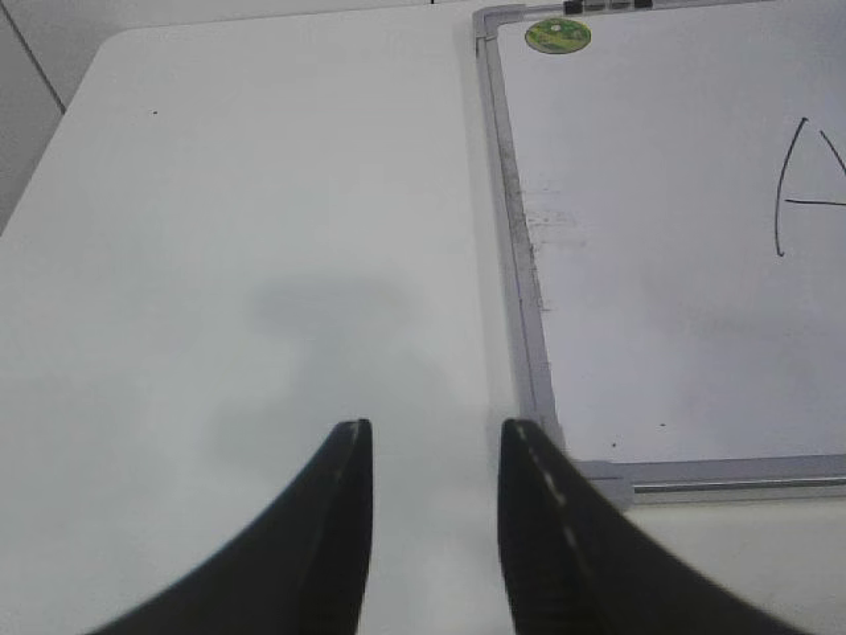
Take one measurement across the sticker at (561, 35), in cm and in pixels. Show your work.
Real size ≈ 5.4 cm
Endpoints: (525, 35), (590, 35)
Apparent size = 590 − 525 = 65 px
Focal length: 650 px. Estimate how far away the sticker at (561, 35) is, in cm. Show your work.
Distance = focal length × real size ÷ apparent size = 650 × 5.4 ÷ 65 = 54.0 cm
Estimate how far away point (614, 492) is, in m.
0.312
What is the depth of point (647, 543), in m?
0.079
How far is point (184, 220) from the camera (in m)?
0.468
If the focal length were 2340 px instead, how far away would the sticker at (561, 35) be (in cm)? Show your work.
Distance = focal length × real size ÷ apparent size = 2340 × 5.4 ÷ 65 = 194.4 cm
